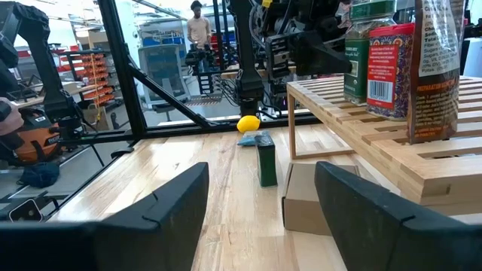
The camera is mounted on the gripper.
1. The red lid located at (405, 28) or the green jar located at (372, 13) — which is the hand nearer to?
The red lid
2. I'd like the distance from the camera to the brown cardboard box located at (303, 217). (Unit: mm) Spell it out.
Three hundred twenty-five millimetres
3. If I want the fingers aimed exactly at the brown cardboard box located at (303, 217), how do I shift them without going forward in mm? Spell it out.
Right seventy-three millimetres, then down one hundred sixty millimetres
